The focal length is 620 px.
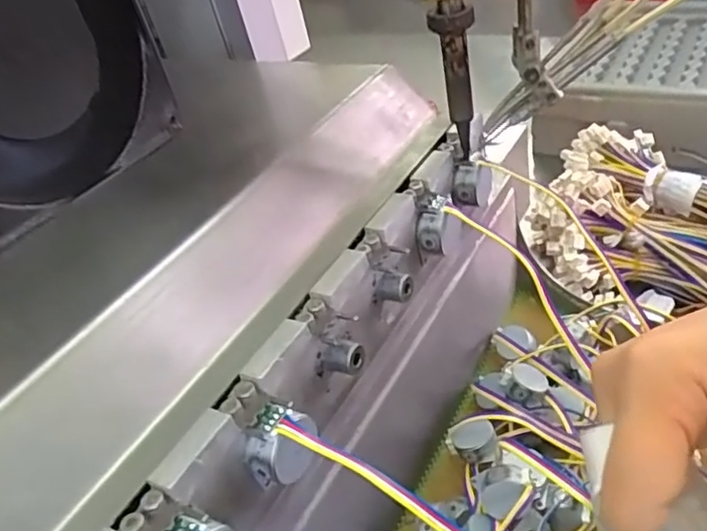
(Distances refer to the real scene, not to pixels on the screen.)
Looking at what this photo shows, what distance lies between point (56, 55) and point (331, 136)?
0.12 metres

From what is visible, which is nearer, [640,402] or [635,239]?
[640,402]

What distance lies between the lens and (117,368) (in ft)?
0.70

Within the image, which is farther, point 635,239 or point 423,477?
point 635,239

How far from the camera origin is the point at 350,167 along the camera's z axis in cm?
30.5

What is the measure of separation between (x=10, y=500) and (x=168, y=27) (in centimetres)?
41.1

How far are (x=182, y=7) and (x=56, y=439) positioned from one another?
1.249 feet

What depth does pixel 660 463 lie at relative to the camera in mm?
142

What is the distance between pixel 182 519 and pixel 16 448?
0.174 feet

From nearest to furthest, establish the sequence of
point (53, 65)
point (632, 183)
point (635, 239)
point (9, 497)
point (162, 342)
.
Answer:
point (9, 497), point (162, 342), point (53, 65), point (635, 239), point (632, 183)

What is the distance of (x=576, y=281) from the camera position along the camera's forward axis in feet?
1.67

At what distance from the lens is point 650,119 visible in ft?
2.13

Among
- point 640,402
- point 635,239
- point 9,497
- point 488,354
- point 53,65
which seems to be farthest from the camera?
point 635,239

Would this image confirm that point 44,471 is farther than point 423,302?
No

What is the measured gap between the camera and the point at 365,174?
305mm

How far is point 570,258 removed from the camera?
51.4 cm

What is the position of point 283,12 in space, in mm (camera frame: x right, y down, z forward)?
(-51, -191, 499)

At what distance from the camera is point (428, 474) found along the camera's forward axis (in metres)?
0.35

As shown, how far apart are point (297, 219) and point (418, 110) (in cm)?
11.4

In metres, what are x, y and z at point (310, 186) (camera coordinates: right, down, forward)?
(-0.018, -0.035, 0.289)

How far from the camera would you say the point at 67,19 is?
28.1cm

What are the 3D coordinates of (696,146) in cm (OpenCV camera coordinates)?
(38.4, -13.3, 66.3)

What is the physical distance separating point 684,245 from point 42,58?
472mm
